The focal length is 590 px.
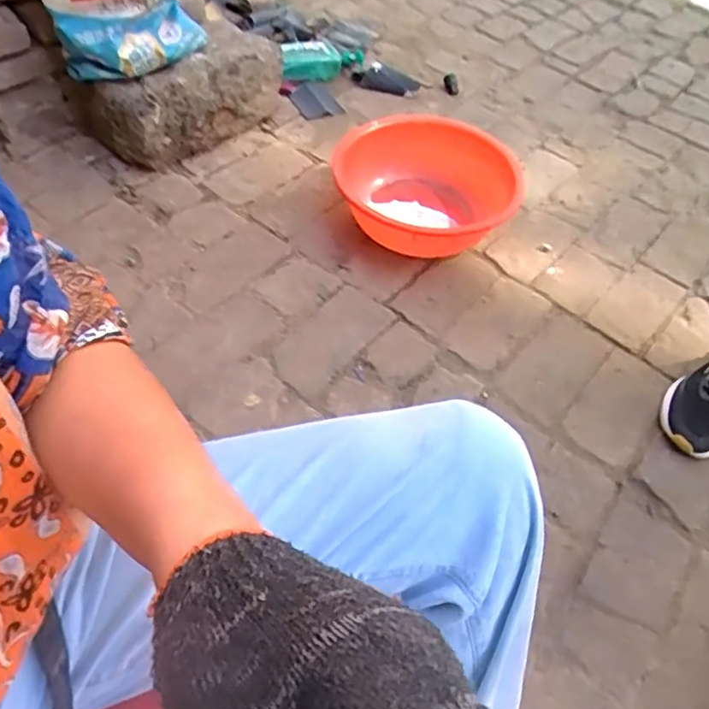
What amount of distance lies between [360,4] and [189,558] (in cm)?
214.8

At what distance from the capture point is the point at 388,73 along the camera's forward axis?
1608mm

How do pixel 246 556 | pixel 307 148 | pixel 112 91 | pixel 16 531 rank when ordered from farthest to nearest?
1. pixel 307 148
2. pixel 112 91
3. pixel 16 531
4. pixel 246 556

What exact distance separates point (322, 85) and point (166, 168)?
560 mm

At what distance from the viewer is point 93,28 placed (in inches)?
41.58

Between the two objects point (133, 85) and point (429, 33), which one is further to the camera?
point (429, 33)

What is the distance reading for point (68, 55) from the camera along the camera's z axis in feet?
3.70

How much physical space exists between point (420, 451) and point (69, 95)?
1202mm

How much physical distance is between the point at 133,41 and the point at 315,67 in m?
0.63

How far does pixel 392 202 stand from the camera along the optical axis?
4.313ft

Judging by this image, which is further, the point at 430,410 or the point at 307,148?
the point at 307,148

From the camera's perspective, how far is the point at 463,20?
6.993 feet

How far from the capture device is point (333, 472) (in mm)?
448

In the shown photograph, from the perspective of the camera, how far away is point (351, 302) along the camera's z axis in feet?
3.57

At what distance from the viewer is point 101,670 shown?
424mm

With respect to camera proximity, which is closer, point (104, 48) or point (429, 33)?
point (104, 48)

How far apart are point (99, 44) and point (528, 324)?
94.0 cm

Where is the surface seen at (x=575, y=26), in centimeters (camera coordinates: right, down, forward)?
(81.4, -121.2, 218.2)

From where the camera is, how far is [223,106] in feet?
4.22

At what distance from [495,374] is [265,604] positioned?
90.3 centimetres

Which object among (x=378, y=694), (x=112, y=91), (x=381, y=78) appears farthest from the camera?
(x=381, y=78)

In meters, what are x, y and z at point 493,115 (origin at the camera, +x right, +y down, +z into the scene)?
(0.386, -0.663, 1.637)

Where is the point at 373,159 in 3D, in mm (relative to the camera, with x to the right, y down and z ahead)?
(45, -463, 1403)
